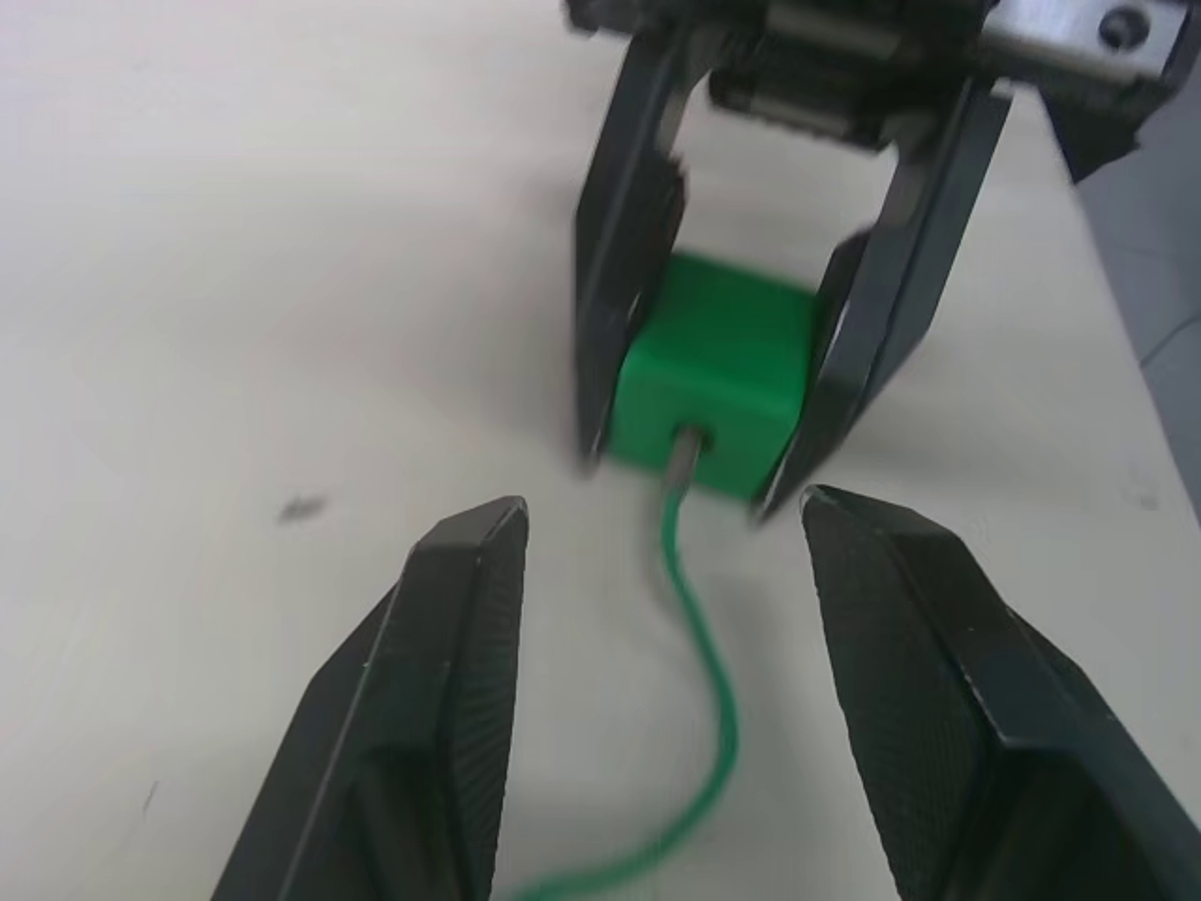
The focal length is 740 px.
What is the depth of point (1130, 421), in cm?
16.4
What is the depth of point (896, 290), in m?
0.113
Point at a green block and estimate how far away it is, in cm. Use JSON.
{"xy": [723, 346], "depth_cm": 12.0}
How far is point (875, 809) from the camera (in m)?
0.077
